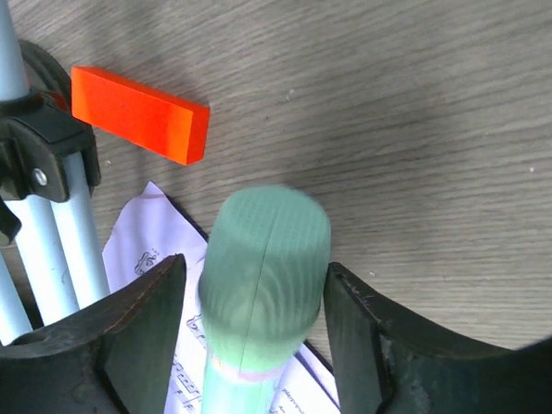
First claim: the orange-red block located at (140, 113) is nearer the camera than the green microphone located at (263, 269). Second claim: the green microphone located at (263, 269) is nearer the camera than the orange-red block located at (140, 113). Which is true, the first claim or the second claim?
the second claim

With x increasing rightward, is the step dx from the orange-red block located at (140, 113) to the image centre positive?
yes

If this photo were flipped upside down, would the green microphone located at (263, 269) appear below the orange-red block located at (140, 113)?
no

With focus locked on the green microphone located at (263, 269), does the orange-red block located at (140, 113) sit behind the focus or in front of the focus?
behind the focus

